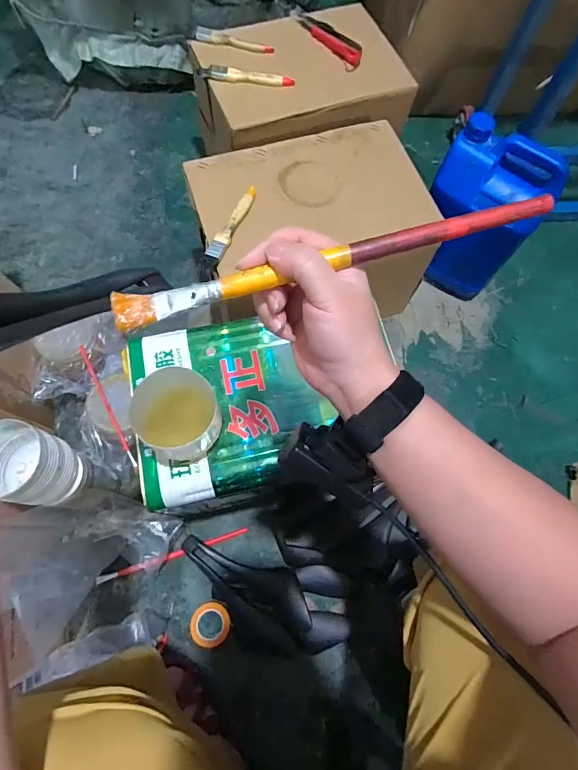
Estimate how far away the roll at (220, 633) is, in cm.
63.5
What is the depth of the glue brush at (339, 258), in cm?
25.0
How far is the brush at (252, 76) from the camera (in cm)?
69.6
